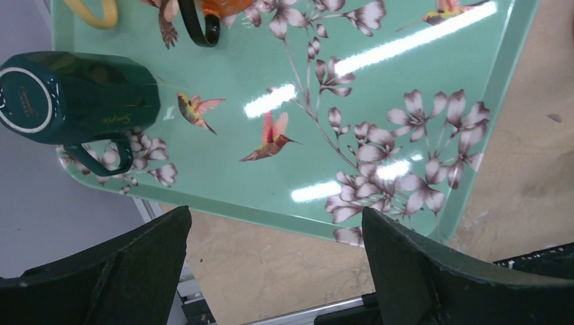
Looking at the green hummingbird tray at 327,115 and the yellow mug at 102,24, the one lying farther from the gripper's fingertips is the yellow mug.
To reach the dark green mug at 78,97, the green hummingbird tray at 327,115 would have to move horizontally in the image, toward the left.
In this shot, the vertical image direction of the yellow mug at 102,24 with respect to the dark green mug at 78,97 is up.
